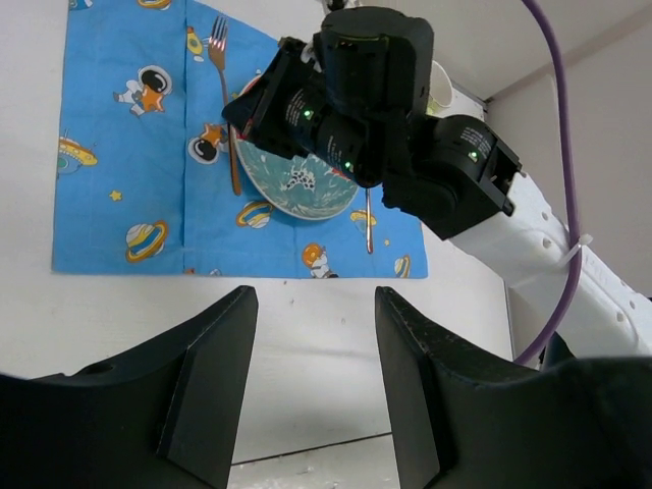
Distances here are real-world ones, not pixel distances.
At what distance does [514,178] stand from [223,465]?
0.27 metres

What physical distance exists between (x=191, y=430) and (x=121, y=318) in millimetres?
360

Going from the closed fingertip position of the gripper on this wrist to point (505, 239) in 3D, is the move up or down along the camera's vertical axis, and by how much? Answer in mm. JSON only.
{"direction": "up", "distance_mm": 24}

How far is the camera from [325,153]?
1.066 feet

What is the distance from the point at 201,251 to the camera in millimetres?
457

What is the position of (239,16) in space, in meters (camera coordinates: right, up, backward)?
(-0.126, 0.331, -0.560)

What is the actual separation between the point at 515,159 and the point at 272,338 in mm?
338

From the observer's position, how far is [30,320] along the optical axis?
1.140 feet

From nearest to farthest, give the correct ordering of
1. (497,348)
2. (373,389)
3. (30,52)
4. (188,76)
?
(30,52), (188,76), (373,389), (497,348)

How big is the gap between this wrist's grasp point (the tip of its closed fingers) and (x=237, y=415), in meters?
0.05

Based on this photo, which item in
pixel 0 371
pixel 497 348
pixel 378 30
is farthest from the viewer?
pixel 497 348

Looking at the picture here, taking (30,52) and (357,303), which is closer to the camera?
(30,52)

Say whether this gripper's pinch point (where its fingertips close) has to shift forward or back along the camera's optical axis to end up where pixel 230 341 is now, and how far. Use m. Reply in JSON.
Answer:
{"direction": "back", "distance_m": 0.036}

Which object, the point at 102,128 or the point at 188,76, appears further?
the point at 188,76

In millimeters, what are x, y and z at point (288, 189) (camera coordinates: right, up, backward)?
(-54, 82, -541)

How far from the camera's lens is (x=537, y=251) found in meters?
0.29

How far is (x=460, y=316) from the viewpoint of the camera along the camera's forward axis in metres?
0.75

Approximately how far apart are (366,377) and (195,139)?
1.299ft

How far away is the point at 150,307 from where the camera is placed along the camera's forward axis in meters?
0.41

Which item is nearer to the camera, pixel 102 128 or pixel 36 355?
pixel 36 355

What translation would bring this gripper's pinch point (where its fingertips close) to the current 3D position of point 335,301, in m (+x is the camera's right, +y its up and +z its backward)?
(0.016, -0.056, -0.418)

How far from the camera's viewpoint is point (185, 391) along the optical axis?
79 mm

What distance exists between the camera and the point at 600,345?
32.0cm

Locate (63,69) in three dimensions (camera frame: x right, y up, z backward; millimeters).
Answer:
(-272, 185, -404)

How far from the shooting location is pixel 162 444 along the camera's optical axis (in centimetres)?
6.9

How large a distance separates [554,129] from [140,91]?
855mm

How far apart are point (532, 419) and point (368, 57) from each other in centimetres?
24.9
